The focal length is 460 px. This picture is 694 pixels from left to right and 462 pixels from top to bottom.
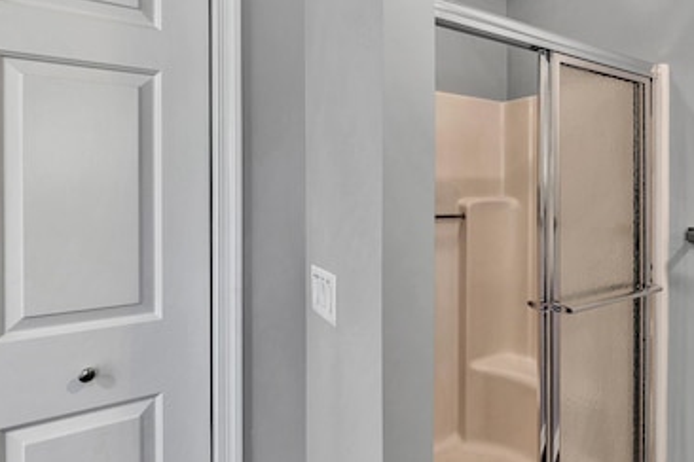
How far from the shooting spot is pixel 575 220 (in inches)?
51.4

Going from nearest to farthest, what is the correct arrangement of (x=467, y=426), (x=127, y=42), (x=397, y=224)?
1. (x=397, y=224)
2. (x=127, y=42)
3. (x=467, y=426)

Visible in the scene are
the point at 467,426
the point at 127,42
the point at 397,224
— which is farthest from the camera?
the point at 467,426

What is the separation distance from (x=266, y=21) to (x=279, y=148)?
30 centimetres

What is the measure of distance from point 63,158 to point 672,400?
1.88 meters

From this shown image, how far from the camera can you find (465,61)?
6.43ft

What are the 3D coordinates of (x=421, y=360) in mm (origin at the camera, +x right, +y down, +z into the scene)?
(142, 225, 817)

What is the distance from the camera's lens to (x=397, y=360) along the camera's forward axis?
79 centimetres

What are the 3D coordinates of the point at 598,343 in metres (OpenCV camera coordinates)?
(0.82, 0.36, 1.40)

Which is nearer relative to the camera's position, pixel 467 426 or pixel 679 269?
pixel 679 269

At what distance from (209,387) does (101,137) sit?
583 millimetres

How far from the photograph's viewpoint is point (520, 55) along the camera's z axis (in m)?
1.97

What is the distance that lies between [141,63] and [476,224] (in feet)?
4.77

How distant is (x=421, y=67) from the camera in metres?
0.76

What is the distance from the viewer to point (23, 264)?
3.17 feet

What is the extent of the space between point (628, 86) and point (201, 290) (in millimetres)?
1427

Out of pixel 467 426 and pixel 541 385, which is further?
pixel 467 426

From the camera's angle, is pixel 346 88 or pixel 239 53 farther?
pixel 239 53

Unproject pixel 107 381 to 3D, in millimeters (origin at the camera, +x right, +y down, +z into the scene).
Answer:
(-465, 295, 1039)

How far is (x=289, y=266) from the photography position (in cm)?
114

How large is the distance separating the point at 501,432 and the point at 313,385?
121cm

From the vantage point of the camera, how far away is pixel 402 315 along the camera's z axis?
780mm

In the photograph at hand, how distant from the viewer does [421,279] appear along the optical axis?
0.80 m
